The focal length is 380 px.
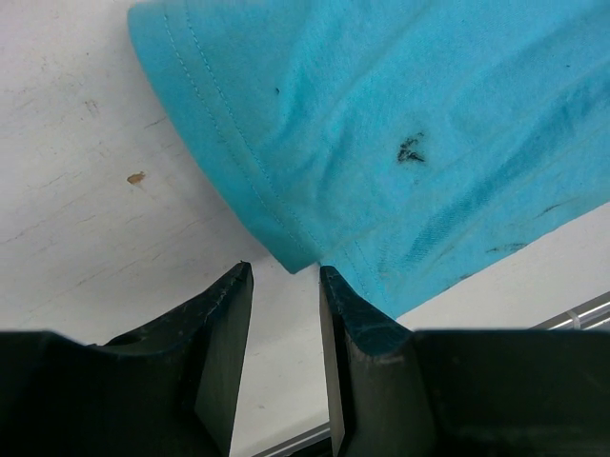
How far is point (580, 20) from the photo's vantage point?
0.13m

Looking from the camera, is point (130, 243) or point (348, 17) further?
point (130, 243)

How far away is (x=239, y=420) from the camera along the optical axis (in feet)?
0.79

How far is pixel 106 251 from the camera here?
0.16 m

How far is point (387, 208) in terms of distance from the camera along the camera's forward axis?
14.9cm

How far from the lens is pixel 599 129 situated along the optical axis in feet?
0.48

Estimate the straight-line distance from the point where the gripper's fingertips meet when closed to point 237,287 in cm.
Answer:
2.7

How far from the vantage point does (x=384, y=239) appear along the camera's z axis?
15.9 centimetres

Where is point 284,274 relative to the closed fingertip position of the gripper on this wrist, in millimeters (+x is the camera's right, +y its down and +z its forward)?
(-1, 4, 35)

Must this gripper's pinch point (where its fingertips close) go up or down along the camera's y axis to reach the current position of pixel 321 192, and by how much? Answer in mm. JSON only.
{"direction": "up", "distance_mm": 32}

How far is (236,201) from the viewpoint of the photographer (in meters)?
0.14

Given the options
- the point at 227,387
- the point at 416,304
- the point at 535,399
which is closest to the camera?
the point at 535,399

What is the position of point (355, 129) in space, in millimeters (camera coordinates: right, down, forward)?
(20, -36, 131)

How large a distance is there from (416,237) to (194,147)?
97mm

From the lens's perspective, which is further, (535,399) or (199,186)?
(199,186)

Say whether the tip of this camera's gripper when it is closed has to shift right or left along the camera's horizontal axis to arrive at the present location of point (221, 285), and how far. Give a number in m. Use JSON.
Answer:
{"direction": "left", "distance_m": 0.019}

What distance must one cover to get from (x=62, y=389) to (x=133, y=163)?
0.12 metres

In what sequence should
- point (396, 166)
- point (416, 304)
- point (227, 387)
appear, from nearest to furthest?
point (227, 387), point (396, 166), point (416, 304)

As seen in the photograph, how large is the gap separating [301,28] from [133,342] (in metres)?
0.10

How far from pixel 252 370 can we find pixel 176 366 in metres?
0.16

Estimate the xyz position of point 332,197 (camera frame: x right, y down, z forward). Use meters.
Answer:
(0.013, -0.013, 0.144)

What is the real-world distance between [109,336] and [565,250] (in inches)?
9.87

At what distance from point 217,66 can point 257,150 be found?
3.0cm

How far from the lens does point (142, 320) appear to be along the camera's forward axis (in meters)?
0.18

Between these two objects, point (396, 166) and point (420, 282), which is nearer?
point (396, 166)

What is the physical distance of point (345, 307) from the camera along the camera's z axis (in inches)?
3.88

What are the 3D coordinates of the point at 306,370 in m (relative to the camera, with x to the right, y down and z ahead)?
(0.005, 0.084, 0.226)
